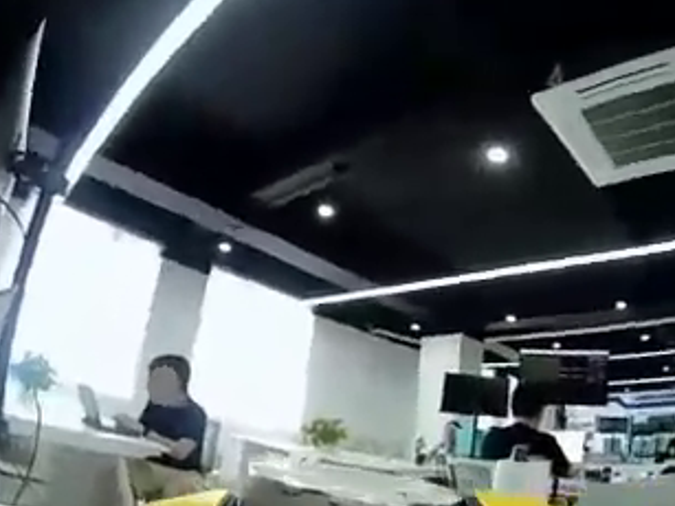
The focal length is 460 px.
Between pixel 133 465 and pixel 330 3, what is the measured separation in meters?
2.51

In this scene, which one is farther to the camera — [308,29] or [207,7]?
[308,29]

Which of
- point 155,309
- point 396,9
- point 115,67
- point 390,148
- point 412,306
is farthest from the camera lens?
point 412,306

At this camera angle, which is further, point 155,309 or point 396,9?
point 155,309

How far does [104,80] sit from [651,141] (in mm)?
3398

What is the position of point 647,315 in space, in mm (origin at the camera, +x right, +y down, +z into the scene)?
(3719, 681, 4657)

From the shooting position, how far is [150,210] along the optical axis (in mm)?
4501

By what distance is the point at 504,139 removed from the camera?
112.27 inches

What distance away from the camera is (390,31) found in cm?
227.7

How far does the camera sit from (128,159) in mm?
3727

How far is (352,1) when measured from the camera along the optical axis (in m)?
2.12

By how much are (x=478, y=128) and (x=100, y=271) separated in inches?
142.79

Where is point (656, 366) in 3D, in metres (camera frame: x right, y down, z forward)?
(4.342, 1.454, 5.115)

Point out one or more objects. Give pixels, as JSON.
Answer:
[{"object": "grey lid", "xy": [350, 504]}]

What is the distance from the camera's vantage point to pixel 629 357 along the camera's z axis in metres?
5.28

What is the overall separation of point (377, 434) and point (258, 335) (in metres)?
2.03

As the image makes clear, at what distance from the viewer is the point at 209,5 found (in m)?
1.84

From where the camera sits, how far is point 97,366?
3864mm
